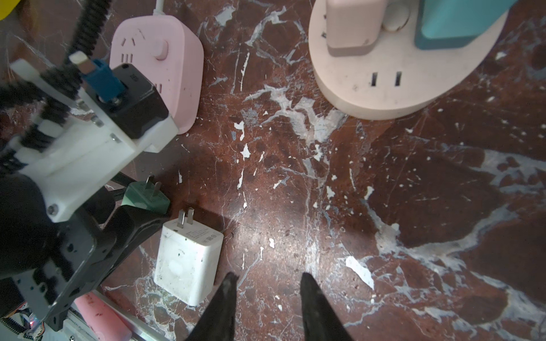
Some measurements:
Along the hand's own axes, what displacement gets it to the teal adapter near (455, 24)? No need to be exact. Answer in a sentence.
The hand-frame displacement from the fingertips to the teal adapter near (455, 24) is 9 centimetres to the right, 10 centimetres up and 4 centimetres forward.
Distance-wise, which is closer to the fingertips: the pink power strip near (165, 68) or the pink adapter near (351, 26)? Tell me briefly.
The pink adapter.
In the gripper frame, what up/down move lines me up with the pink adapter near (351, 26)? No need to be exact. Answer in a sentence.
The up/down move of the end effector in its own frame that lines it up with the pink adapter near (351, 26) is 10 centimetres up.
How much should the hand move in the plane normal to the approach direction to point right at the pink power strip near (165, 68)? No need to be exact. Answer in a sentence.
To center the pink power strip near (165, 68) on the tool axis, the gripper moves 9 centimetres to the left and 9 centimetres up.
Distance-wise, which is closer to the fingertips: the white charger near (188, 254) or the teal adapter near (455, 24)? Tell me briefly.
The white charger.
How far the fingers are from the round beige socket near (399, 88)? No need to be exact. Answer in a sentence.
The gap is 13 centimetres.
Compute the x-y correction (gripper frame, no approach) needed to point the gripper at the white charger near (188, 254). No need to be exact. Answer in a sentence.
To center the white charger near (188, 254) on the tool axis, the gripper moves 7 centimetres to the left and 5 centimetres down.
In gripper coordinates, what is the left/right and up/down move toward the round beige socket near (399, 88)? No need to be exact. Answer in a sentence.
Go 8 centimetres to the right and 8 centimetres up.
